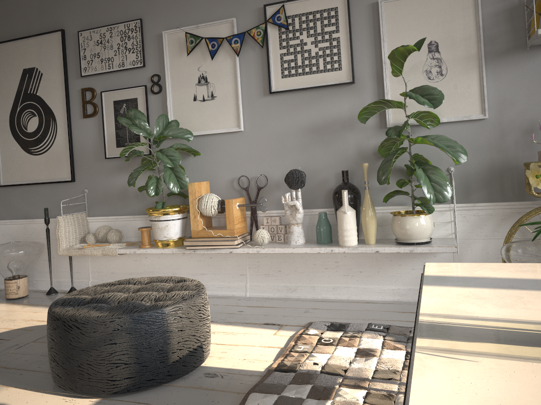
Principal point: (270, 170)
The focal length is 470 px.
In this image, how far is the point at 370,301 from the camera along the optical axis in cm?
295

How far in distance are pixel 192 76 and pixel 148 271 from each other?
1.51 meters

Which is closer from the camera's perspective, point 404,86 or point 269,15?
point 404,86

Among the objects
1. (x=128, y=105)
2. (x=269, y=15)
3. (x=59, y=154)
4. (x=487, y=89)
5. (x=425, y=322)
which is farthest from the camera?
(x=59, y=154)

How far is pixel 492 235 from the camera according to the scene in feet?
9.05

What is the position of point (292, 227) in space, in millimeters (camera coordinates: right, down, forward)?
(143, 362, 2971)

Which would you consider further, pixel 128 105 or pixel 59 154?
pixel 59 154

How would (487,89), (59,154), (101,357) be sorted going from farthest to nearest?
(59,154), (487,89), (101,357)

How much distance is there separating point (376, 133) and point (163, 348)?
71.3 inches

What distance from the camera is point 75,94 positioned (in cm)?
377

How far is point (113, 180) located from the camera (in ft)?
12.0

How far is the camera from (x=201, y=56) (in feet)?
11.0

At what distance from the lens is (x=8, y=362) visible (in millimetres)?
2344

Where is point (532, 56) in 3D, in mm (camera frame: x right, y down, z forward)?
(1494, -654, 2668)

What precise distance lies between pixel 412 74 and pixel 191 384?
2.12m

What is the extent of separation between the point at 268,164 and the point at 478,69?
144 centimetres

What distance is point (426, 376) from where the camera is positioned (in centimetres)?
80

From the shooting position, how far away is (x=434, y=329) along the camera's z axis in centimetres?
102

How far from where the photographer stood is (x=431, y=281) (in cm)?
141

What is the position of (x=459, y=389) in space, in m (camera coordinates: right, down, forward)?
(0.30, 0.35, 0.74)

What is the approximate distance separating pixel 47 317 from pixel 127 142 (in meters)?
1.77

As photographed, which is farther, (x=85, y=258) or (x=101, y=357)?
(x=85, y=258)

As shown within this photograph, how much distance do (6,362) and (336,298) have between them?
1899 millimetres
